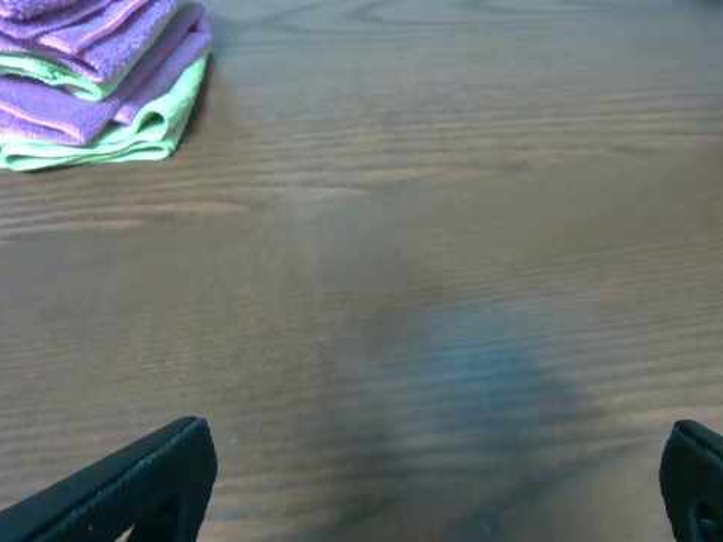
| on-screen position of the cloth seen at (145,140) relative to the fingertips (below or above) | Above. |
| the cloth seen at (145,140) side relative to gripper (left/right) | Left. |
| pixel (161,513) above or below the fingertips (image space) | Below. |
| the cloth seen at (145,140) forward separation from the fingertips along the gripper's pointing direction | 9.7 inches. |
